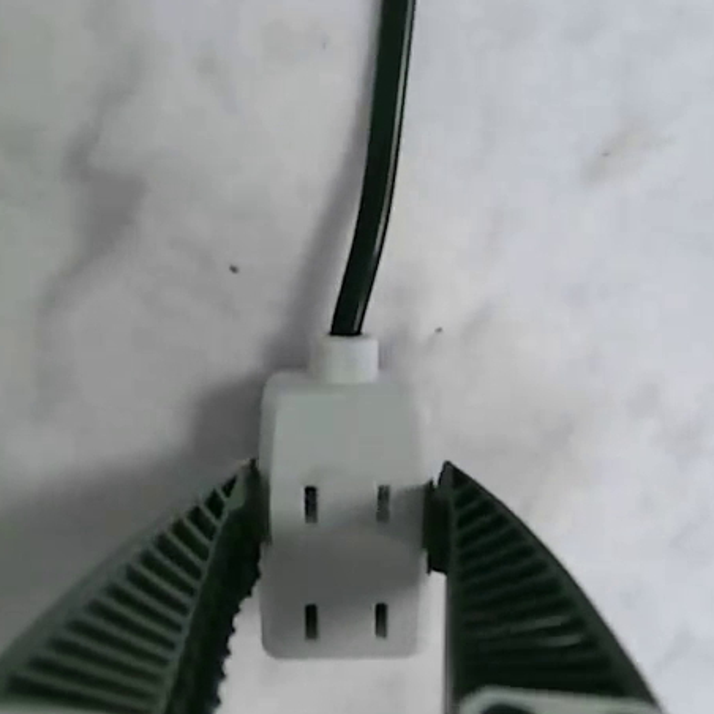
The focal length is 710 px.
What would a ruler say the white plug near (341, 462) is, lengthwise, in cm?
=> 5.1 cm.
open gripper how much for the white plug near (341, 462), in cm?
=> 2.5 cm.
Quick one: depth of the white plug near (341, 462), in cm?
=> 11.2 cm.
